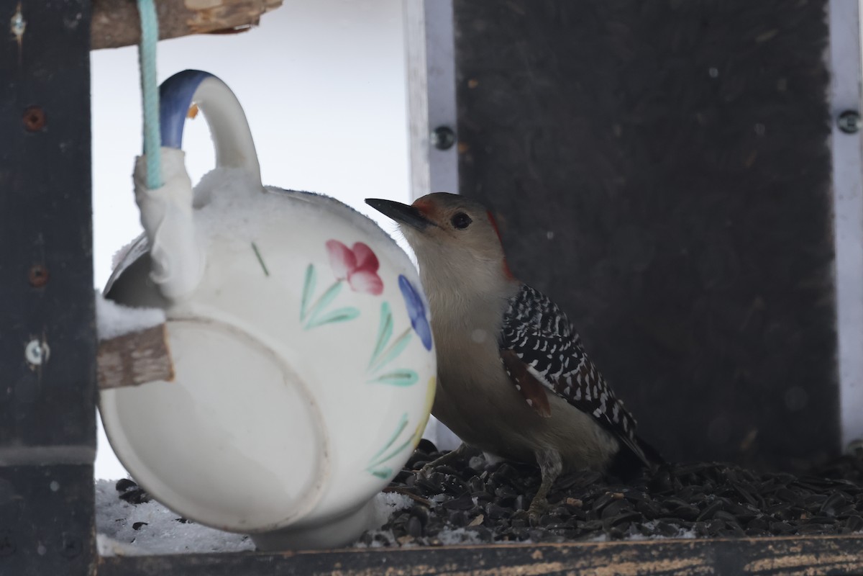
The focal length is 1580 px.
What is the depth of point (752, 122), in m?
0.98
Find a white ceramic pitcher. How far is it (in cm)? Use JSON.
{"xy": [266, 346], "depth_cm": 60.3}
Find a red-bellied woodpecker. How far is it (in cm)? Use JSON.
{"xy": [508, 353], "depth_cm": 82.3}
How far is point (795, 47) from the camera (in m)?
0.97
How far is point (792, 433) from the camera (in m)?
0.99
